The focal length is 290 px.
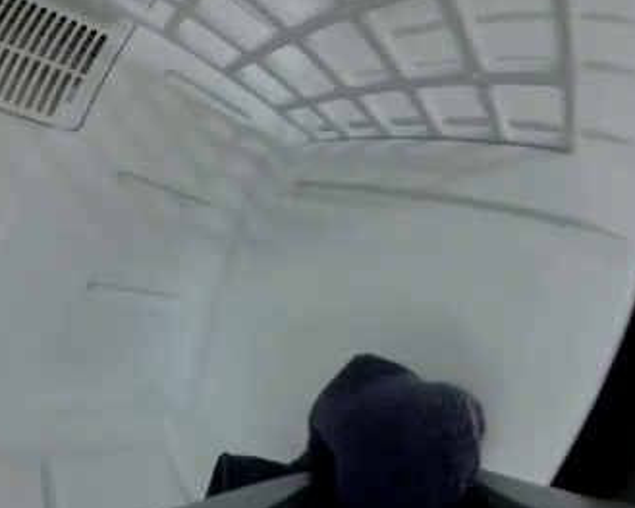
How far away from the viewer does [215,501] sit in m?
0.07

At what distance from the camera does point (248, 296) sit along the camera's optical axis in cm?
16.1

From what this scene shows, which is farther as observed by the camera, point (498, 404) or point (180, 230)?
point (180, 230)

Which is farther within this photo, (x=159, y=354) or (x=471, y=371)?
(x=159, y=354)

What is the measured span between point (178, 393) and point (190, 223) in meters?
0.11

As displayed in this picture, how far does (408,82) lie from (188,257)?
5.86 inches

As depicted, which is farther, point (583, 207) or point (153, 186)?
point (153, 186)

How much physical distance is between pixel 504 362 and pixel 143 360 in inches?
7.62

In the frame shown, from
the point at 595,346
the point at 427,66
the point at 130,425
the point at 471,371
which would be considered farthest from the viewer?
the point at 130,425

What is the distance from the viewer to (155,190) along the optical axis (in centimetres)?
16.0

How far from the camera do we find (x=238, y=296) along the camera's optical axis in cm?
16.6

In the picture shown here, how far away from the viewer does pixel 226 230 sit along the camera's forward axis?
0.18 meters

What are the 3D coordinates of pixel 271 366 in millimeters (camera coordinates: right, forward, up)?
(-24, 137, -53)

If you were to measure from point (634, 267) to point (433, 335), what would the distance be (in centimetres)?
7.0

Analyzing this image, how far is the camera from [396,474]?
6.5 cm

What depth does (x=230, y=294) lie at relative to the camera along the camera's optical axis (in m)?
0.17

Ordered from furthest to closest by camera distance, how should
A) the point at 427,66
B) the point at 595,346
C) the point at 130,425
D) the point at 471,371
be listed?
the point at 130,425 > the point at 427,66 > the point at 471,371 > the point at 595,346

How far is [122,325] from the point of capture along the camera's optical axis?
0.16 meters

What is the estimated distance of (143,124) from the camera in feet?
0.48

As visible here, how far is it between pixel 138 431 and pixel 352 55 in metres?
0.26

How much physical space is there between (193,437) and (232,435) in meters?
0.04

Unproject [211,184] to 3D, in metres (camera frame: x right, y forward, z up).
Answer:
(-0.063, 0.180, 0.042)

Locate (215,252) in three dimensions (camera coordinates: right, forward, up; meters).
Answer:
(-0.063, 0.185, 0.002)
